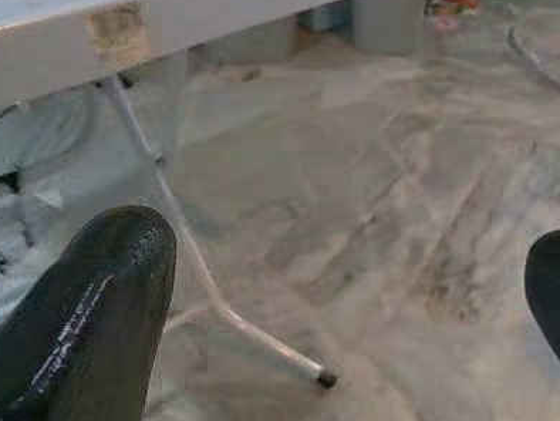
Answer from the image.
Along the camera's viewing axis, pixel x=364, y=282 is 110.3 cm out.
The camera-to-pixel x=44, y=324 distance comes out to 6.6 cm.
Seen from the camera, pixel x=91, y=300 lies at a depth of 7.1 cm.
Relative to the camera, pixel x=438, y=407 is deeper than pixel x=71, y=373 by 82.4 cm.
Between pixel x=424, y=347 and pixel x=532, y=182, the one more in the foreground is pixel x=424, y=347.
